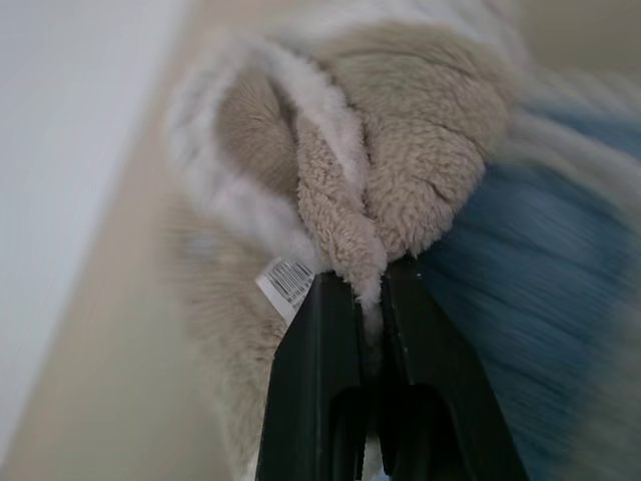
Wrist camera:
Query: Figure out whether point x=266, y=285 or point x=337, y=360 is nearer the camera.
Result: Point x=337, y=360
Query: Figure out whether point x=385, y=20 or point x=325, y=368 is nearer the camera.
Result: Point x=325, y=368
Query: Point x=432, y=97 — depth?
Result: 3 inches
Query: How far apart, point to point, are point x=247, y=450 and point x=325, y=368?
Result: 2 inches
